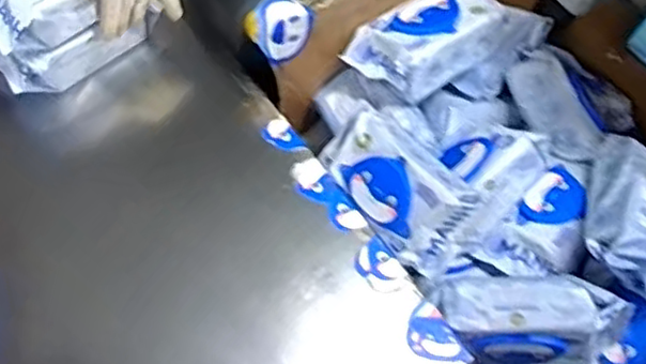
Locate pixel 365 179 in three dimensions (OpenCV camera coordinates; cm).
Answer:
(5.0, -0.3, 83.5)

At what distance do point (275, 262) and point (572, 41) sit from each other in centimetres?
82.7

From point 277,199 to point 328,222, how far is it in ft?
0.22

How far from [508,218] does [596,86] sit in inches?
16.91

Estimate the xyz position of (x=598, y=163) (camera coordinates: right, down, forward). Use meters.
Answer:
(0.355, -0.024, 0.925)

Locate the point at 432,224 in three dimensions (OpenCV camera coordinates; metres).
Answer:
(0.124, 0.048, 0.799)

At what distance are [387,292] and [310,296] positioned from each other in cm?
8.9

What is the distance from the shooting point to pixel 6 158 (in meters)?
0.92

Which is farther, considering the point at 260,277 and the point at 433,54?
the point at 433,54

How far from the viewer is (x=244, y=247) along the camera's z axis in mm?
801

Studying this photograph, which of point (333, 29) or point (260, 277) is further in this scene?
point (333, 29)

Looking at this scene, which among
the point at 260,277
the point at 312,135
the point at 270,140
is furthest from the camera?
the point at 312,135

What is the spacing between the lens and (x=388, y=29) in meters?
0.92

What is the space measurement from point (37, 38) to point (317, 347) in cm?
48.2

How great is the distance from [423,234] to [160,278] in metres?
0.31

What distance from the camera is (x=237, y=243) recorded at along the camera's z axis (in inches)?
31.64

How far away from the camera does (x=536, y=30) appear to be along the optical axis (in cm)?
105.5

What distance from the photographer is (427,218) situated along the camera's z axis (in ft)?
2.60

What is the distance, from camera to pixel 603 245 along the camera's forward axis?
0.80 m

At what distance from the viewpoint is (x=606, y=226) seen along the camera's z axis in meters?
0.82

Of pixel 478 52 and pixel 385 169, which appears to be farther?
pixel 478 52

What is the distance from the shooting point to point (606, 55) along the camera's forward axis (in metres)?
1.33

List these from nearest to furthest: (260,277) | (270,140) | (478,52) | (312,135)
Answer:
(260,277)
(270,140)
(478,52)
(312,135)
